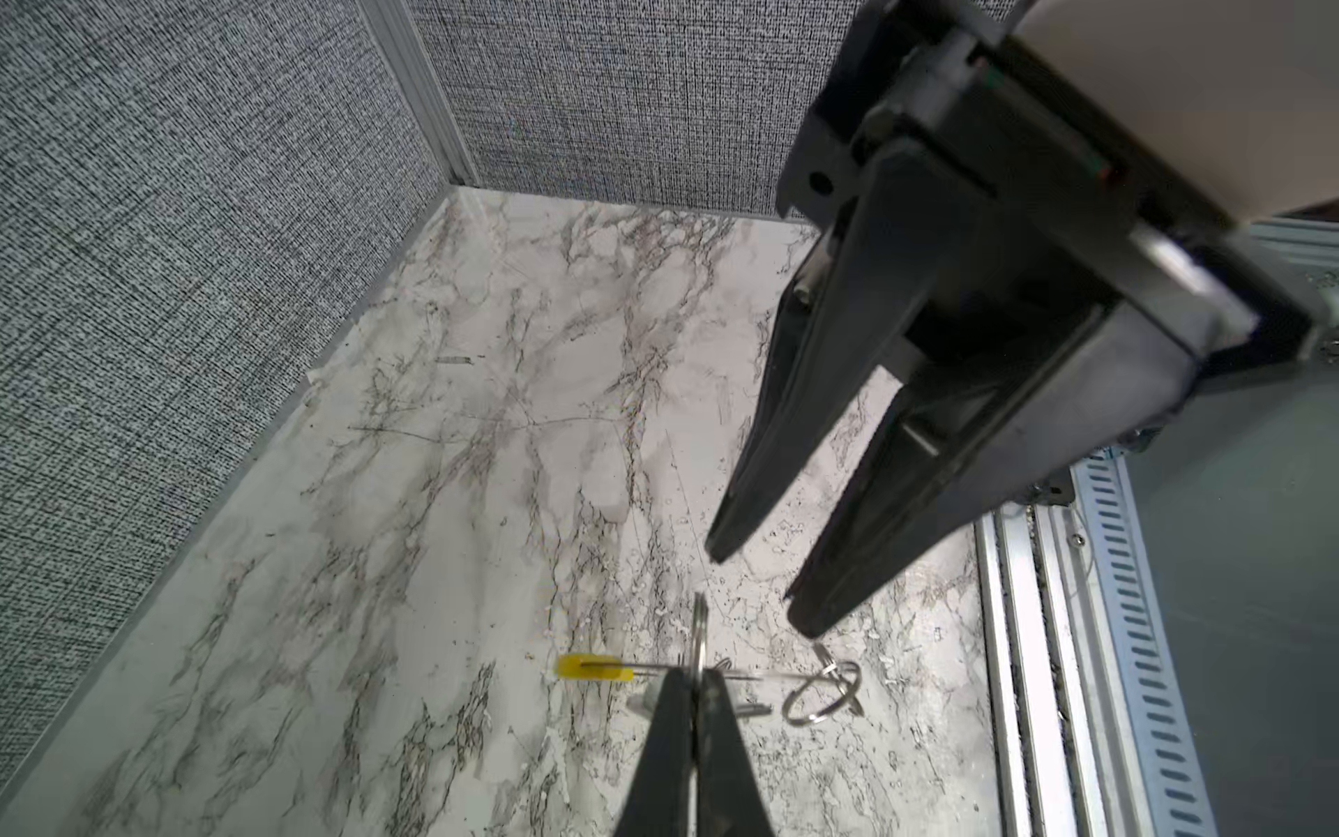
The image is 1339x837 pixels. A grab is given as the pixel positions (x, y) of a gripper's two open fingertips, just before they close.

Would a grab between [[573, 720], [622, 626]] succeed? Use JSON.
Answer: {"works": true}

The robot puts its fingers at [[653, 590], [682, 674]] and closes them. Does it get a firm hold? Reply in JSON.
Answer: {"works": false, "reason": "misses"}

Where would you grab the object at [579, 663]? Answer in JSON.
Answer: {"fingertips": [[589, 697], [596, 640]]}

